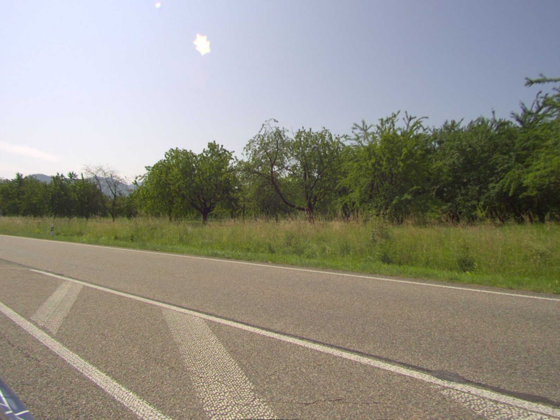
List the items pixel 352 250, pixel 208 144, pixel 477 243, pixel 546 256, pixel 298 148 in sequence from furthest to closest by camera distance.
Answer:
1. pixel 208 144
2. pixel 298 148
3. pixel 352 250
4. pixel 477 243
5. pixel 546 256

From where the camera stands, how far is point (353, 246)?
1170cm

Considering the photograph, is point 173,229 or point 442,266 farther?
point 173,229

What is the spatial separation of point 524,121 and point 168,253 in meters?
25.5

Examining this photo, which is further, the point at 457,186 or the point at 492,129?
the point at 457,186

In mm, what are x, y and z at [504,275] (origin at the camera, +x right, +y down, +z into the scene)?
(5392, 1540, 8574)

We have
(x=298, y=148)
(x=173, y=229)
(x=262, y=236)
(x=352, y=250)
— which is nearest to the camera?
(x=352, y=250)

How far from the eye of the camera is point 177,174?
2634cm

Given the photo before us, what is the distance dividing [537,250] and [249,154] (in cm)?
2179

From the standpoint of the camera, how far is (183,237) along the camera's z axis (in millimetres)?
17014

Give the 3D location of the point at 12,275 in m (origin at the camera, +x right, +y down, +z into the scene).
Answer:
(-6.75, 1.60, 8.63)

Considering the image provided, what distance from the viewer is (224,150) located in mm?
30321

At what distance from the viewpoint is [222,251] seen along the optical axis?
14.3 m

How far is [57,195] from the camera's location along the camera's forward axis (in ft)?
189

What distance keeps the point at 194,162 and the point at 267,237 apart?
15403mm

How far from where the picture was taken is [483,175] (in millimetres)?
21008

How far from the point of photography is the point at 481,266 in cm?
906

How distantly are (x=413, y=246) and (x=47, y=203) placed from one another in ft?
208

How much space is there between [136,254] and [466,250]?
10923 mm

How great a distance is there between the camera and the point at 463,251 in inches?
377

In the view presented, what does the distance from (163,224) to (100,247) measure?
5.13m

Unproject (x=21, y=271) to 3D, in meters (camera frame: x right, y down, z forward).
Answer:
(-7.05, 1.62, 9.31)

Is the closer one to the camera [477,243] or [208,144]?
[477,243]
